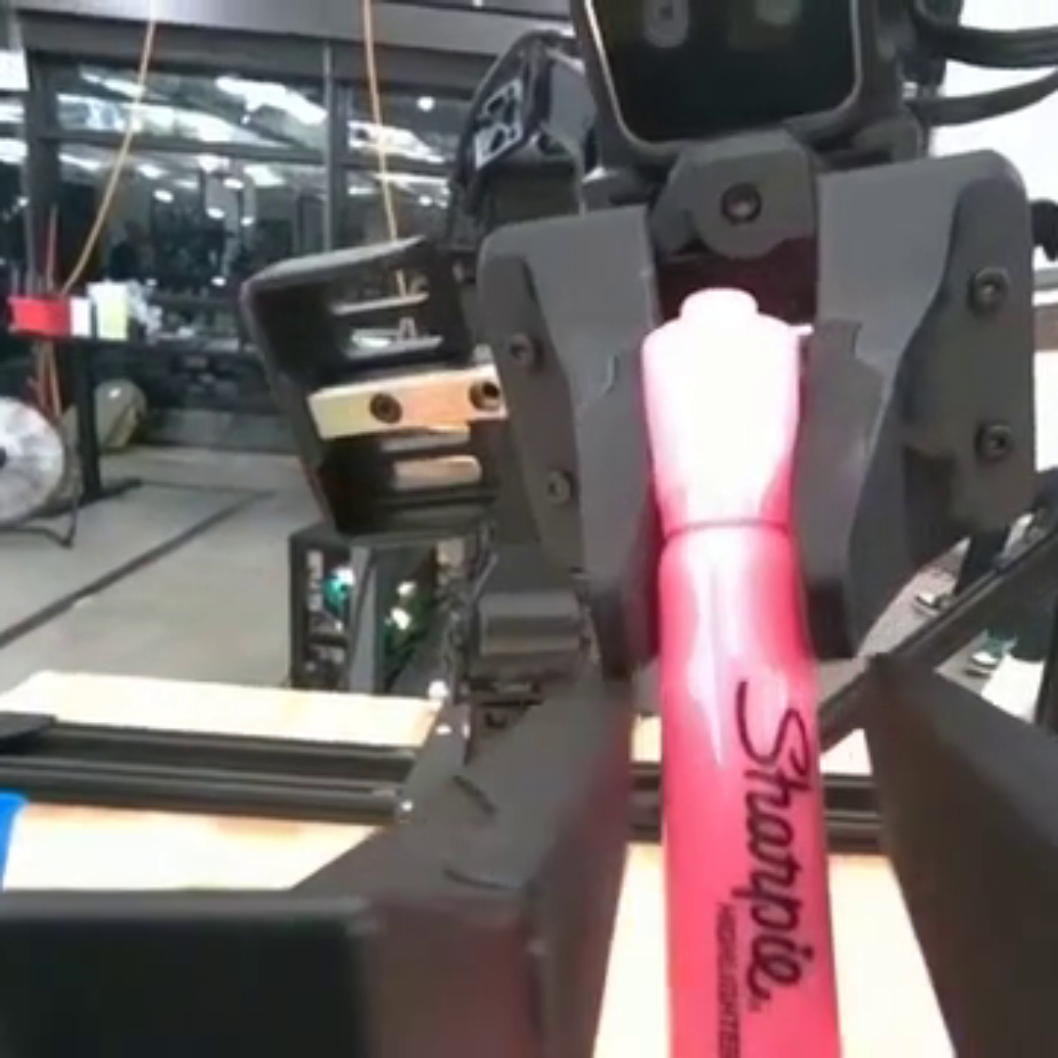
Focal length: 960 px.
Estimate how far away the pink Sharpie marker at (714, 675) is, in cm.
9.8
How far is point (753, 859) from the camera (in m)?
0.092
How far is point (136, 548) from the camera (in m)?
3.866
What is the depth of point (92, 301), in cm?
411.8
